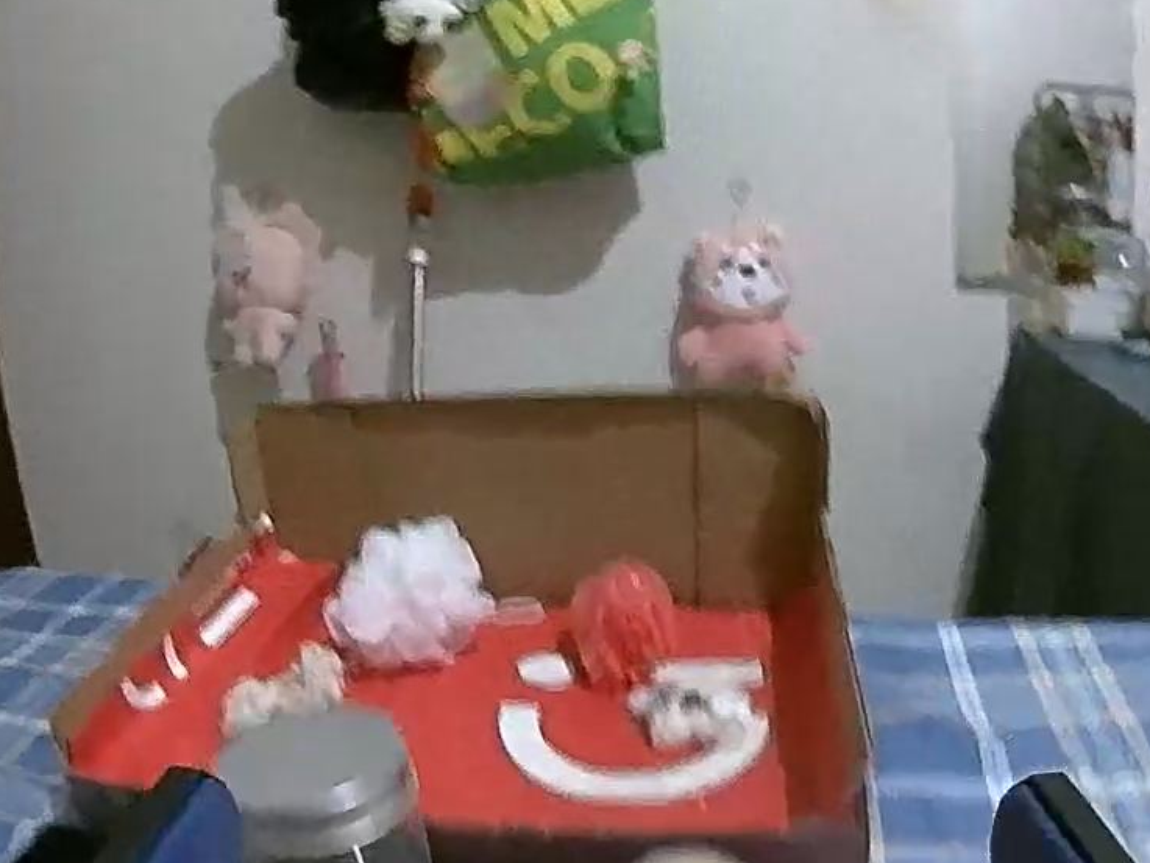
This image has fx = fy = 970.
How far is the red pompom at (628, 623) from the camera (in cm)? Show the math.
Physical span ≈ 5.9 cm
Endpoints: (573, 640), (675, 609)
Apparent span = √((675 - 573)² + (640 - 609)²) = 107 px
Distance from the camera = focal length × physical span / apparent span = 970 × 5.9 / 107 = 53.5 cm
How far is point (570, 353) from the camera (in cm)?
149.0
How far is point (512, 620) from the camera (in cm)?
59.8
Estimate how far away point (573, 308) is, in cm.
146.6
